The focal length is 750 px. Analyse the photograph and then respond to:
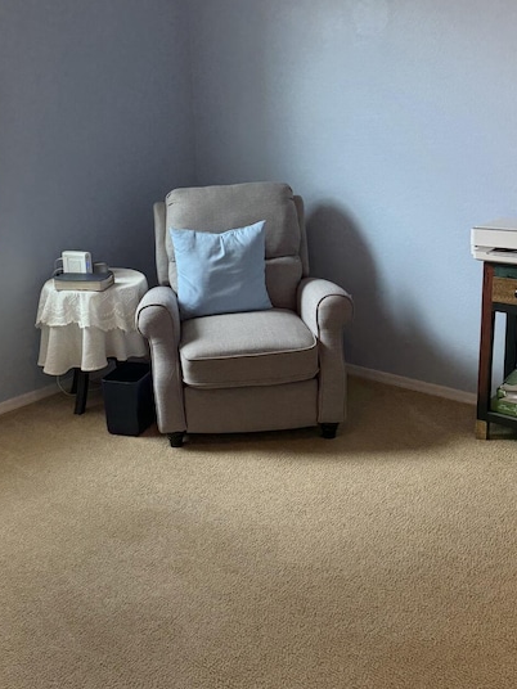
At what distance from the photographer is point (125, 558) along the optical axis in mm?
2450

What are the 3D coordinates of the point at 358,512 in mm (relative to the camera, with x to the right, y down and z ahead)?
(342, 578, 2689)

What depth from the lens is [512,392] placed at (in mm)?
3142

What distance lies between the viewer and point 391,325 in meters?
3.77

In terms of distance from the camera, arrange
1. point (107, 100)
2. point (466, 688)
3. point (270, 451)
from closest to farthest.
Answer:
point (466, 688)
point (270, 451)
point (107, 100)

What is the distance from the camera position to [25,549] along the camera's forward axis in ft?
8.21

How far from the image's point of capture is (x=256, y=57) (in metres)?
3.84

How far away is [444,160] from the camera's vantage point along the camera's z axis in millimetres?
3345

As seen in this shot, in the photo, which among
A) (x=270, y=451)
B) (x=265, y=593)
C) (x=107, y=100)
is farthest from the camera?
(x=107, y=100)

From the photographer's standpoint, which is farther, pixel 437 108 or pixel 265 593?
pixel 437 108

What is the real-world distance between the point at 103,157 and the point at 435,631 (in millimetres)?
2687

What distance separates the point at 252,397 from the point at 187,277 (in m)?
0.67

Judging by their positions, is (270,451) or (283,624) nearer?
(283,624)

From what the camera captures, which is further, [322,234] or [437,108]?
[322,234]

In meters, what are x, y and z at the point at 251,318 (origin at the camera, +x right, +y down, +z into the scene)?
(-0.03, -0.12, 3.29)

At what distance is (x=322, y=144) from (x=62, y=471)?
2002 millimetres

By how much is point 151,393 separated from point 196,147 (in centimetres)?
161

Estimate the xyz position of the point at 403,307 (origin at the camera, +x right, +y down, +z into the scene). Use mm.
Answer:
(698, -182, 3704)

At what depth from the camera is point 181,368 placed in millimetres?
3081

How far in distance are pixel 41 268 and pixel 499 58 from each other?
2249 millimetres

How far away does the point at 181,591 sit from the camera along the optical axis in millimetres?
2284

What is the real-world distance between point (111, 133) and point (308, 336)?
1.56 metres

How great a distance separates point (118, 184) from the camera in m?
3.86
